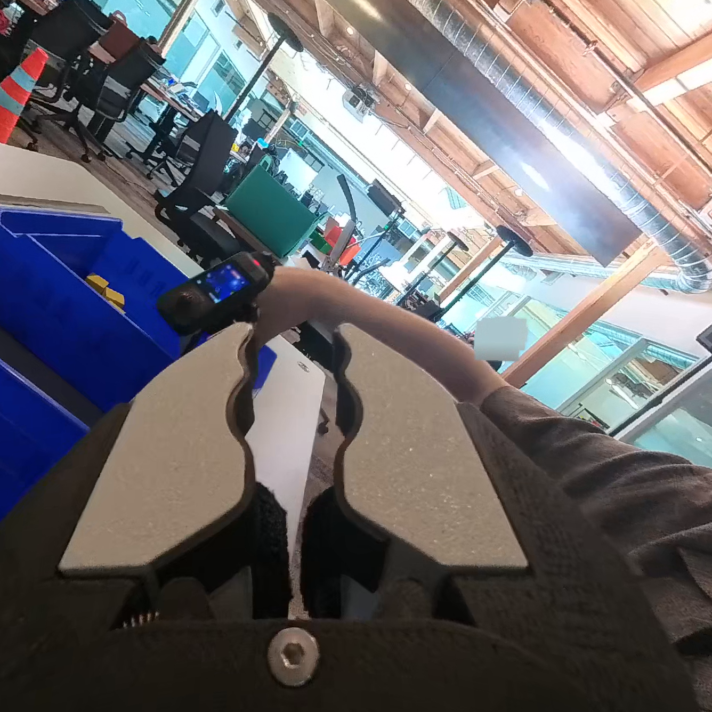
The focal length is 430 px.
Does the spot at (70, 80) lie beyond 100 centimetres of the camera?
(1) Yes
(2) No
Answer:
1
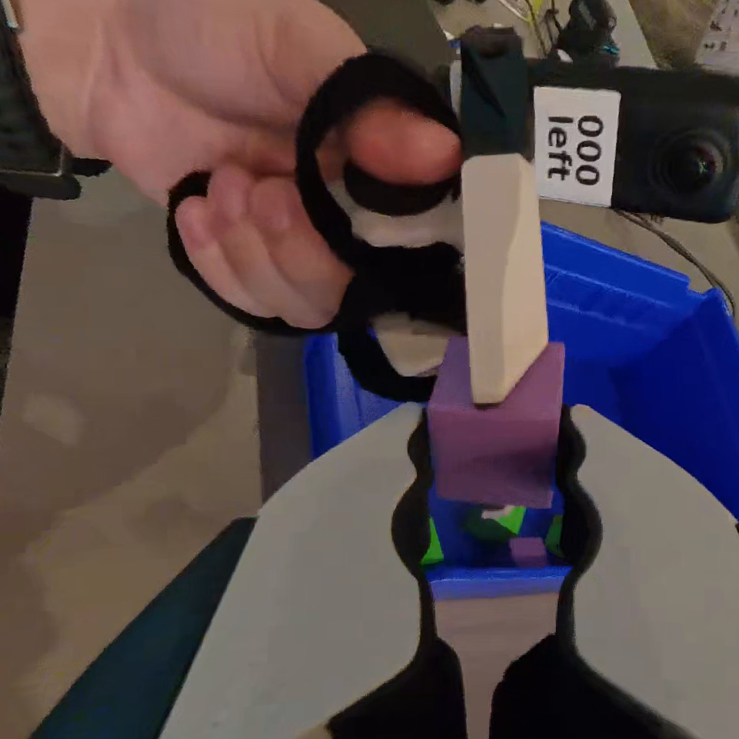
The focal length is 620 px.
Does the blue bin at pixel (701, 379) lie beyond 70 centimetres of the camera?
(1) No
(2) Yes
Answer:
1
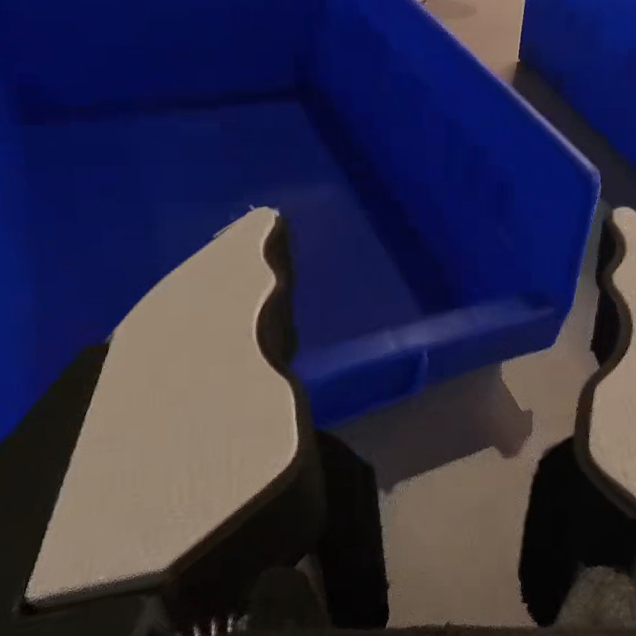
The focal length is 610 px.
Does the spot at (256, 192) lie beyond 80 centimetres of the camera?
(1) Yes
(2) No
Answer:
2
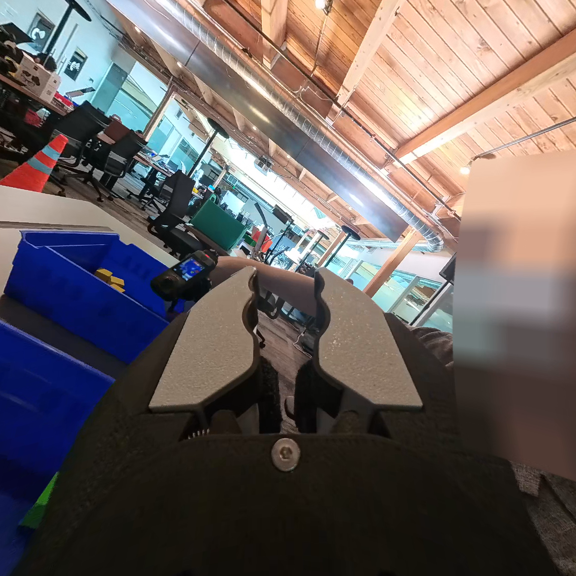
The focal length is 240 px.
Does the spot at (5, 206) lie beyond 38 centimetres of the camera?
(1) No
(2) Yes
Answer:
2
